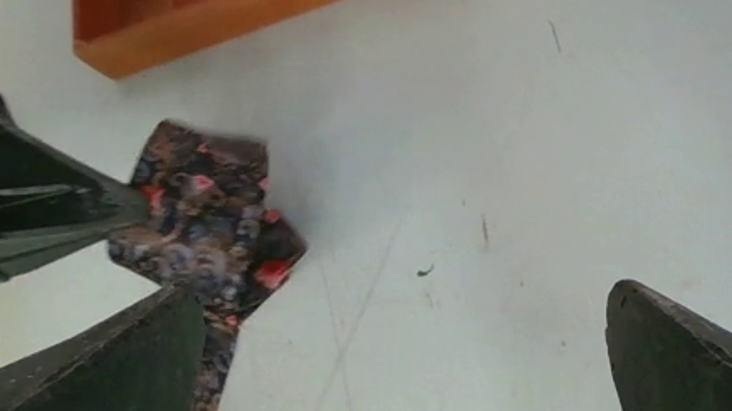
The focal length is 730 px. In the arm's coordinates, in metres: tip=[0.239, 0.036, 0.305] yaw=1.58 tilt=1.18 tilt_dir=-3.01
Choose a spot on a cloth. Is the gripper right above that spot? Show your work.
Cloth: pixel (217, 244)
Where the gripper would land: (564, 374)
Offset right in the picture ~ -0.141 m
Offset up in the picture ~ 0.056 m
Picture right, in the arm's axes = (cos(yaw), sin(yaw)) = (cos(1.58), sin(1.58)) = (-0.009, 1.000)
Picture up, in the arm's axes = (-sin(yaw), cos(yaw)) = (-1.000, -0.009)
Move = offset right * picture right + offset up * picture up = -0.141 * (-0.009, 1.000) + 0.056 * (-1.000, -0.009) = (-0.055, -0.142) m
New position = tip + move = (0.239, 0.036) + (-0.055, -0.142) = (0.184, -0.106) m
Length of the move = sqrt((-0.055)**2 + (-0.142)**2) = 0.152 m
Lined up (within 0.02 m)? 0.152 >= 0.02, so no
